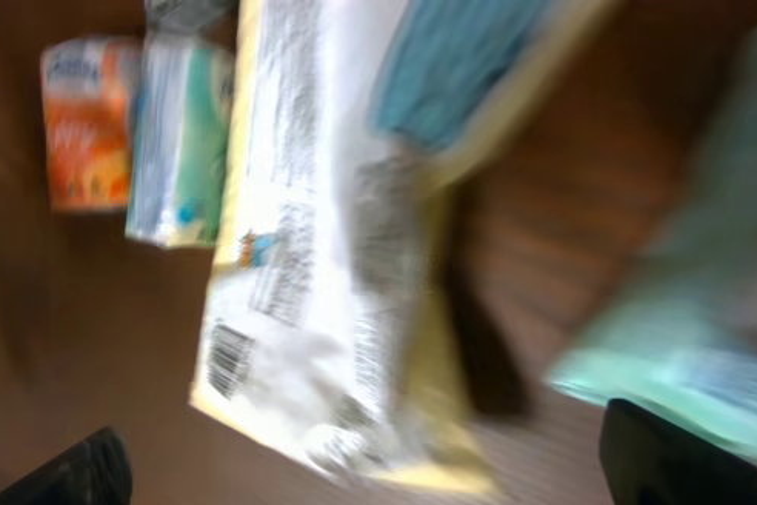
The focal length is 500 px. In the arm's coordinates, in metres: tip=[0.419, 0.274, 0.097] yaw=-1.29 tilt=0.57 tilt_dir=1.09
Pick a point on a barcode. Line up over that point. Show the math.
Barcode: pixel (226, 357)
Where the gripper would land: (441, 377)
Gap right in the image ≈ -0.078 m
Gap up in the image ≈ 0.000 m
Image right, in the arm's axes = (cos(yaw), sin(yaw)) = (cos(-1.29), sin(-1.29)) = (0.277, -0.961)
Image up, in the arm's axes = (-sin(yaw), cos(yaw)) = (0.961, 0.277)
Move = gap right * image right + gap up * image up = -0.078 * (0.277, -0.961) + 0.000 * (0.961, 0.277) = (-0.022, 0.075) m
New position = tip + move = (0.419, 0.274) + (-0.022, 0.075) = (0.397, 0.349) m
Length of the move = sqrt((-0.022)^2 + 0.075^2) = 0.078 m
Lined up already (within 0.02 m)? 0.078 >= 0.02, so no
